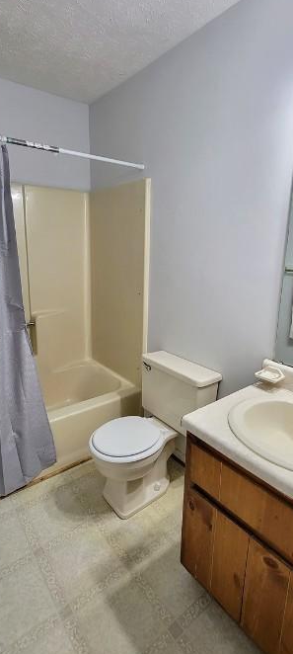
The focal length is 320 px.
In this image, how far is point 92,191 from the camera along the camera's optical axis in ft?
8.30

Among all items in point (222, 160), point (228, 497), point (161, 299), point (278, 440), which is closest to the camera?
point (228, 497)

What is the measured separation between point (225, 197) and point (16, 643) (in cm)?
195

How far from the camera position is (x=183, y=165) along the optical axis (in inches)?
67.0

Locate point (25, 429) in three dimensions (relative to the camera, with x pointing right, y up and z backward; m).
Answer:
(-0.66, -0.55, -1.76)

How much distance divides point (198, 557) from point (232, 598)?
15cm

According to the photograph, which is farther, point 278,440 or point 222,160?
point 222,160

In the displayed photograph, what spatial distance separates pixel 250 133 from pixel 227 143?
0.12 meters

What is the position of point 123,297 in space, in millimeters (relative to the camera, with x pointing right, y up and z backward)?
(-162, 212, -2306)

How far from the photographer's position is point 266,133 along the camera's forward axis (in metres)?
1.30

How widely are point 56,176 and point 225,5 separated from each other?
1.53 metres

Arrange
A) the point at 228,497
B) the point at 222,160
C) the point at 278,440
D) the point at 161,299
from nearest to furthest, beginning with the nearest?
the point at 228,497
the point at 278,440
the point at 222,160
the point at 161,299

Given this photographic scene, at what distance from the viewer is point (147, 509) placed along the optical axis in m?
1.73

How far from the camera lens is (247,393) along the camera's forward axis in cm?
129

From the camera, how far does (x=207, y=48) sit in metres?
1.48

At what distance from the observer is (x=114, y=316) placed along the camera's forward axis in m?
2.44

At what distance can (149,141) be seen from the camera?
1.90m

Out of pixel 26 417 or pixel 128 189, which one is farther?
pixel 128 189

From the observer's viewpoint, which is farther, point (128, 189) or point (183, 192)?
point (128, 189)

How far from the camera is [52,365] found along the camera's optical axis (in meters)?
2.61

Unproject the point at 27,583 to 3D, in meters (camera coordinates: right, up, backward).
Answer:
(-0.49, -1.04, -1.35)

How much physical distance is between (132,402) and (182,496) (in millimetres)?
675

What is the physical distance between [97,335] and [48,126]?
5.29 feet
